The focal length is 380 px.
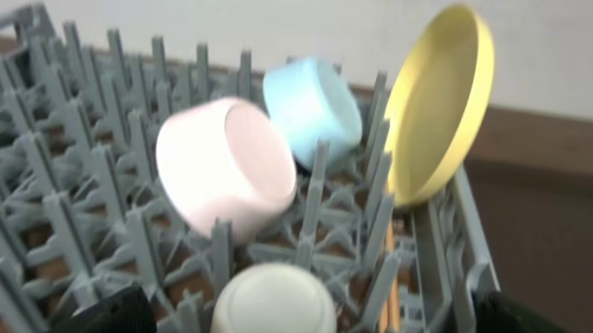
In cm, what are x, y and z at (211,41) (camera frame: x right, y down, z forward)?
(-13.0, -19.2, 60.0)

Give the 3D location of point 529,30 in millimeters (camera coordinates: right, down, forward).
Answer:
(338, -198, 537)

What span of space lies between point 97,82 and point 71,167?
0.113 meters

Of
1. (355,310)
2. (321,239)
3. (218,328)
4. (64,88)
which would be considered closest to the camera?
(218,328)

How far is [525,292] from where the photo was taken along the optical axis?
322mm

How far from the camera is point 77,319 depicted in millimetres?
75

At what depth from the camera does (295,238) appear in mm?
331

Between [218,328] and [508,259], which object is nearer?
[218,328]

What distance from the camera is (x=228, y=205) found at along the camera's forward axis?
0.265 meters

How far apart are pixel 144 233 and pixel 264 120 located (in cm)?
13.2

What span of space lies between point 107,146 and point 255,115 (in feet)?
0.367

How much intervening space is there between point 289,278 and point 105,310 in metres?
0.119

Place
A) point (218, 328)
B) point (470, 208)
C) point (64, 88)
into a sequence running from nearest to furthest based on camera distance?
point (218, 328) → point (470, 208) → point (64, 88)

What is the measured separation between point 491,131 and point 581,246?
21.5cm

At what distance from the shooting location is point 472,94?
25.7 centimetres

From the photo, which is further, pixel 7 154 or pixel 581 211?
pixel 581 211

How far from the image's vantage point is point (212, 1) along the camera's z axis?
56.4cm

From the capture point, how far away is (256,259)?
1.023 ft

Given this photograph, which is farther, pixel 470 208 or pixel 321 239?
pixel 321 239

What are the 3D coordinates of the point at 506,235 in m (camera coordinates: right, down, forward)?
(0.213, 0.071, 0.375)

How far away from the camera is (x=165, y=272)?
30.6 centimetres

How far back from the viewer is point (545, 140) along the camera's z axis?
1.747 ft

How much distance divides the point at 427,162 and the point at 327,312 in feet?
0.598
